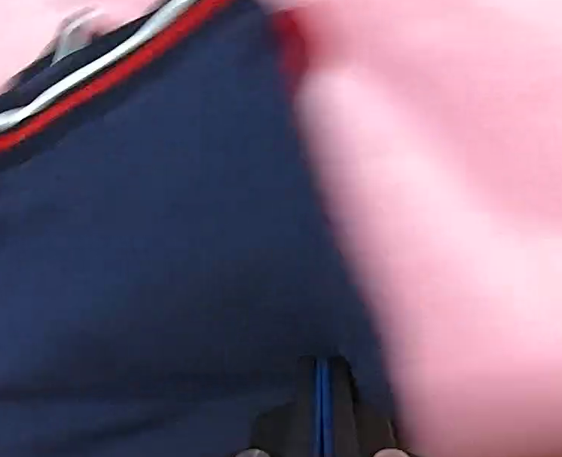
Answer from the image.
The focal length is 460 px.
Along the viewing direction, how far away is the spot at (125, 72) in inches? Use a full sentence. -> The spot at (125, 72) appears at a camera distance of 7.0 in.
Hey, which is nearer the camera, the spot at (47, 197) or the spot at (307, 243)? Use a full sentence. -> Of the spot at (47, 197) and the spot at (307, 243), the camera is closer to the spot at (307, 243).
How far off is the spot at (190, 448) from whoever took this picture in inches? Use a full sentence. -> Along the camera's viewing axis, the spot at (190, 448) is 5.3 in out.
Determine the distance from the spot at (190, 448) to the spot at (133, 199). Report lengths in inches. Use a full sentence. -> The straight-line distance between the spot at (190, 448) and the spot at (133, 199) is 3.4 in.
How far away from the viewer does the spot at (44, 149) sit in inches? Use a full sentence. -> Measured from the camera, the spot at (44, 149) is 7.2 in away.
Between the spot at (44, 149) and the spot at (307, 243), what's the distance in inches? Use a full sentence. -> In the real scene, the spot at (44, 149) and the spot at (307, 243) are separated by 4.9 in, point to point.
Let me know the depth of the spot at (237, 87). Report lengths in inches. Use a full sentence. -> In this image, the depth of the spot at (237, 87) is roughly 6.4 in.
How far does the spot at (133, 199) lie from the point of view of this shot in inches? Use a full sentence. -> From where the picture was taken, the spot at (133, 199) is about 6.2 in away.
